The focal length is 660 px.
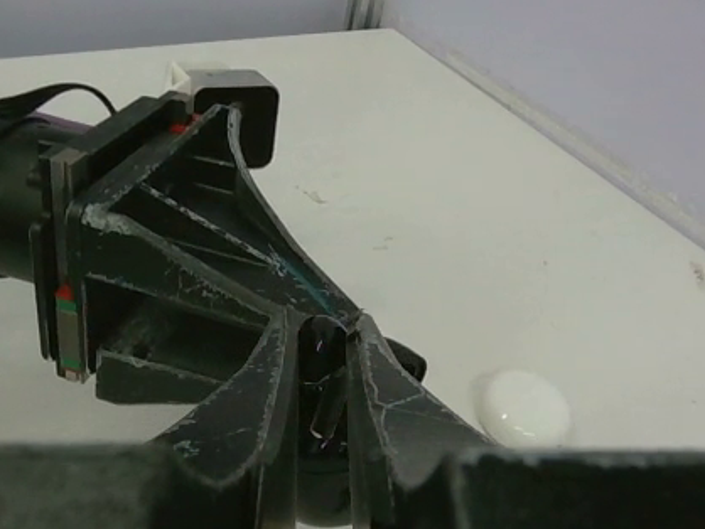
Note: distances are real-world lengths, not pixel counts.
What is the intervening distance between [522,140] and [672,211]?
0.471 feet

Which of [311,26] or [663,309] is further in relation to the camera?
[311,26]

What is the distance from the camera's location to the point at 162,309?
0.647ft

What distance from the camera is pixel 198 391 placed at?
19.2 centimetres

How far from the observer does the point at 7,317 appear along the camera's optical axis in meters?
0.34

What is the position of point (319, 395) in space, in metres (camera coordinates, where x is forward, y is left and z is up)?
(0.175, 0.009, -0.035)

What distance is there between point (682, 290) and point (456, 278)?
0.17 m

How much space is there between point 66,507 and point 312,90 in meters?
0.60

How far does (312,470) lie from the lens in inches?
6.62

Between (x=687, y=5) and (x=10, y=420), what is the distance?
52.5 cm

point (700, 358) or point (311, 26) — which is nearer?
point (700, 358)

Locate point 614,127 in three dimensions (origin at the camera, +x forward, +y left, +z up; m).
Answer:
(0.569, -0.226, 0.119)

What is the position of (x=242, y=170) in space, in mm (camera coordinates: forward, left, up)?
(217, 37, 31)

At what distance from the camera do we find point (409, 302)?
0.41 meters

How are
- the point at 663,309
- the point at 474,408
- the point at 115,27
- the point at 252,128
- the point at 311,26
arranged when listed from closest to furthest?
the point at 252,128 < the point at 474,408 < the point at 663,309 < the point at 115,27 < the point at 311,26

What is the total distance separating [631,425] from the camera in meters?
0.37

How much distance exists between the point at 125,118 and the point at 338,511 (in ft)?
0.46

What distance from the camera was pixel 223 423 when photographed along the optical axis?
0.279 feet

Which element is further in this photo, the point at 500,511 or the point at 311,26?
the point at 311,26

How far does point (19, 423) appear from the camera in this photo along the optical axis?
29.9cm

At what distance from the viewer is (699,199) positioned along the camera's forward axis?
525mm

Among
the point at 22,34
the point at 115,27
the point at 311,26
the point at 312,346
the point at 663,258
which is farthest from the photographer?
the point at 311,26

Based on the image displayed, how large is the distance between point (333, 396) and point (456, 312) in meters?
0.25
